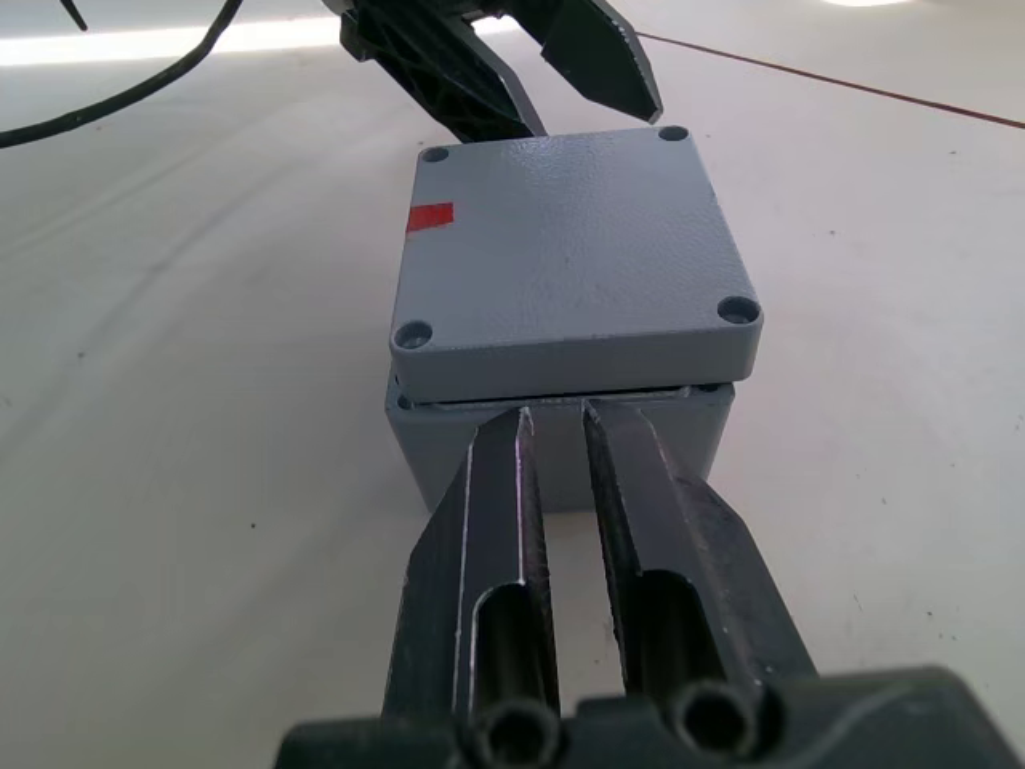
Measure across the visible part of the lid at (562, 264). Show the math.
True span ≈ 6.4 cm
Edges: (400, 278), (737, 251)
Span in the image = √((737 − 400)² + (278 − 251)²) = 338 px
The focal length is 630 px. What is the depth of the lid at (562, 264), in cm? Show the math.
Depth = focal length × true span ÷ span in the image = 630 × 6.4 ÷ 338 = 11.9 cm
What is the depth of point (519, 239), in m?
0.126
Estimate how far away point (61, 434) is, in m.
0.173
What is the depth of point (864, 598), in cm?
13.7
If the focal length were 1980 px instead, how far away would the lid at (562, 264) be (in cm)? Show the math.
Depth = focal length × true span ÷ span in the image = 1980 × 6.4 ÷ 338 = 37.5 cm
